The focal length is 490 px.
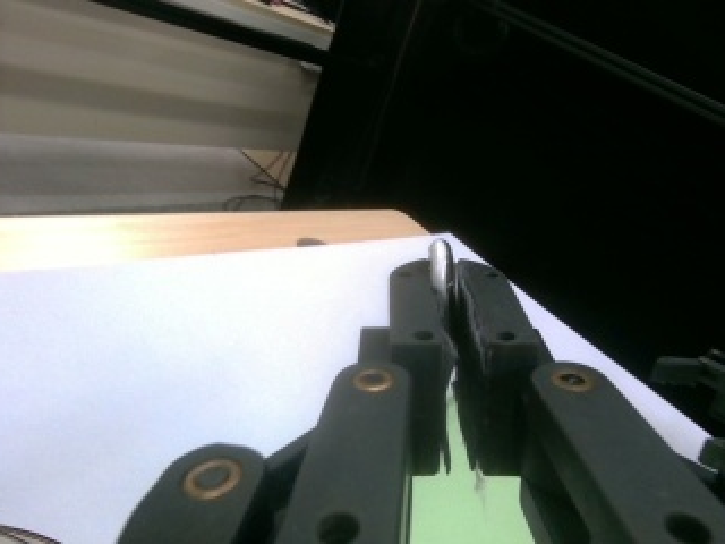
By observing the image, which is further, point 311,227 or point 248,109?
point 248,109

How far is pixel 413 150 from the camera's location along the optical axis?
61.52 inches

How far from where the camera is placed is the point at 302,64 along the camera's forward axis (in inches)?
67.92

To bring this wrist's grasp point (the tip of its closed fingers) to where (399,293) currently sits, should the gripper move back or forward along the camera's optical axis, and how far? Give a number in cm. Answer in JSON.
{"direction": "back", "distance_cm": 1.7}

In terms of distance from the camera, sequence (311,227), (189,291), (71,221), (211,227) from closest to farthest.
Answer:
(189,291)
(71,221)
(211,227)
(311,227)

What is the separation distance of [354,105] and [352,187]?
27.1 cm

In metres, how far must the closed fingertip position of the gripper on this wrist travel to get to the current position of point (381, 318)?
0.379

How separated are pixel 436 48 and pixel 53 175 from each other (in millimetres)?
1215

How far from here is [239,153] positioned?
219.1 cm

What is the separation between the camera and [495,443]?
0.262ft

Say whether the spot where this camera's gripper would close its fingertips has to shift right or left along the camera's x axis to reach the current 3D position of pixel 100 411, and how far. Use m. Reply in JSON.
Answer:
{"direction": "left", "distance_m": 0.169}

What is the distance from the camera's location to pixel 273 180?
217.2cm

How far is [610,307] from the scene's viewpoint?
1.207 meters

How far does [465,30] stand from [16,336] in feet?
4.624

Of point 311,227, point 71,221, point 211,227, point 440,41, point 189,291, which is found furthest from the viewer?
point 440,41

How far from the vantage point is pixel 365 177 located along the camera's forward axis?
1.605m

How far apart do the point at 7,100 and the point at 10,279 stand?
1176 millimetres

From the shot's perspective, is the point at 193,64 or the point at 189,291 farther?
the point at 193,64

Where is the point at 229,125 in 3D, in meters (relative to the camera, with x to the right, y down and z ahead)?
(-0.444, -0.494, 1.694)

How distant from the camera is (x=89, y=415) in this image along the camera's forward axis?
29.2 centimetres

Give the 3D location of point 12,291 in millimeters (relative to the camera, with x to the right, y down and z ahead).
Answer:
(-234, 13, 345)

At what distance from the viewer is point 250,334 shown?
39.9 centimetres

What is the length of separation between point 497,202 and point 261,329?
1.109 m

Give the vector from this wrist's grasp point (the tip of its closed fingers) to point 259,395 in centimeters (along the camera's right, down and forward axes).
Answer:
(-8.9, 7.9, 23.8)

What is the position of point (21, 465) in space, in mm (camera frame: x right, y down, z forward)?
(-170, 97, 257)

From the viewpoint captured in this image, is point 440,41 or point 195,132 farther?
point 195,132

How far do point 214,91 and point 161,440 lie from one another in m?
1.492
